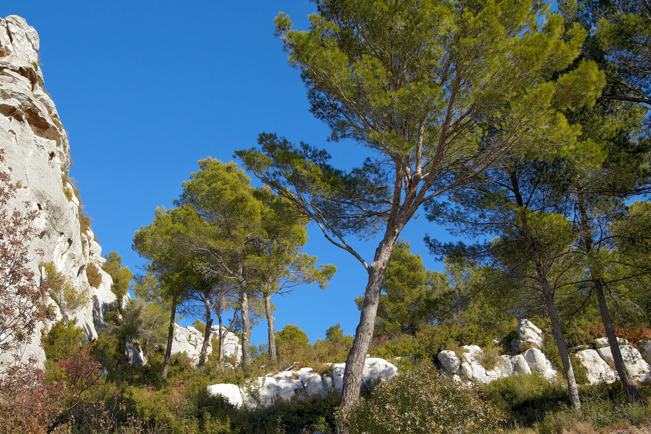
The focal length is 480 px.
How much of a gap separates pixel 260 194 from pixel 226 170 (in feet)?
34.8

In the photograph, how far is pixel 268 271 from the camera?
19214 mm

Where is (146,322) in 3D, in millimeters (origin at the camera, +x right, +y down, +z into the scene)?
(-9610, 5689, 24996)

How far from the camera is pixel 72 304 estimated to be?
1810cm

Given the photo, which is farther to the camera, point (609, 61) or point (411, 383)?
point (609, 61)

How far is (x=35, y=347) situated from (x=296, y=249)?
1006 cm

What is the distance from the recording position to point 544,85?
995 centimetres

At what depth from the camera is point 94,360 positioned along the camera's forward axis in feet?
47.2

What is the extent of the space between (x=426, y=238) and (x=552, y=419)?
548 cm

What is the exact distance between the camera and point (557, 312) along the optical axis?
14.7 m

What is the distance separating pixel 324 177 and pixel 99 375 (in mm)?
9086

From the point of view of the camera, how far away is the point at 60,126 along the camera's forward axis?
2315 centimetres

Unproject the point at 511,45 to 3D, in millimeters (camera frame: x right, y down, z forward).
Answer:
(3615, -3362, 9847)

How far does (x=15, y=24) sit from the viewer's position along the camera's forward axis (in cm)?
2401

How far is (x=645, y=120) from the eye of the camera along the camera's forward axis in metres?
12.6

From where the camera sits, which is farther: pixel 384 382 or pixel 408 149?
pixel 408 149

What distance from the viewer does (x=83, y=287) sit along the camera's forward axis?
797 inches

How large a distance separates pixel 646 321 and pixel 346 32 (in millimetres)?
12209

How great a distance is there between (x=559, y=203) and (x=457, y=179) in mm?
3268

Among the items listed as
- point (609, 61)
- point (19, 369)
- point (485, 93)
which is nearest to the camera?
point (19, 369)

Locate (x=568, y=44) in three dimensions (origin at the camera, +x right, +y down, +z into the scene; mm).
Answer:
(5045, -3613, 10650)

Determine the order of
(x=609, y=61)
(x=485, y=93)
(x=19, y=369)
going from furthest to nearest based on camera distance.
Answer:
(x=609, y=61)
(x=485, y=93)
(x=19, y=369)

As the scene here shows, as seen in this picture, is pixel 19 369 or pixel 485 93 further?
pixel 485 93
